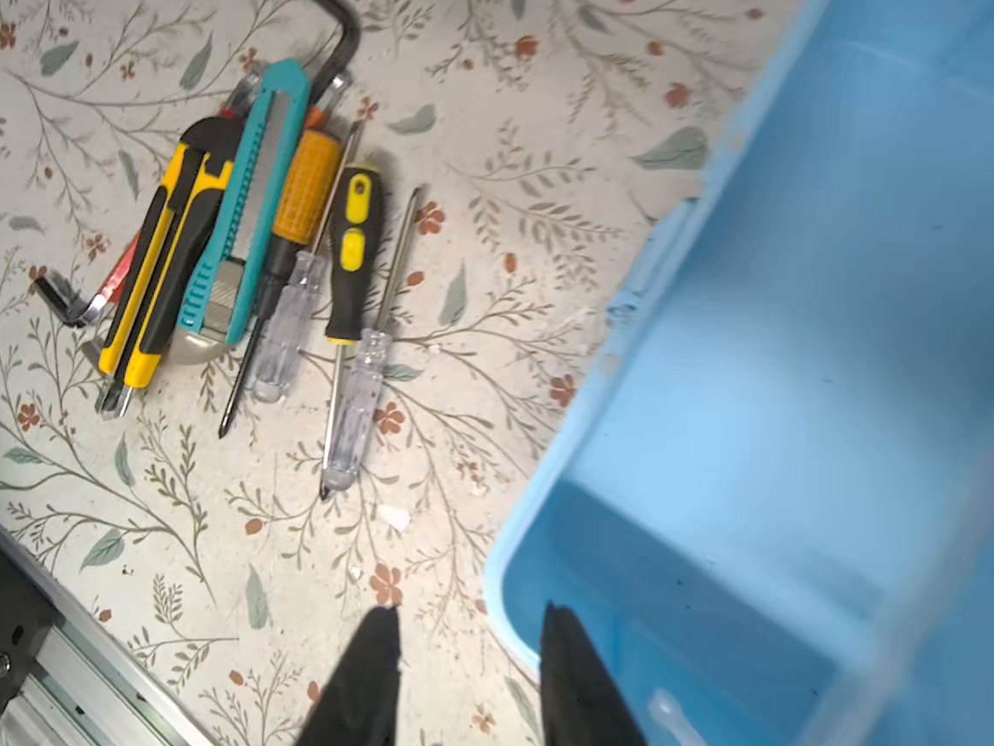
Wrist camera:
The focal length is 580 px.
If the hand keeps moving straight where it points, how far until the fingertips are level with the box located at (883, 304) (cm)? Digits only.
14.7
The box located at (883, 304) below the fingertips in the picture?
no
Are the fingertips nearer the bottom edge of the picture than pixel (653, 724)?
no
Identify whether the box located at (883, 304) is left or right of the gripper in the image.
right
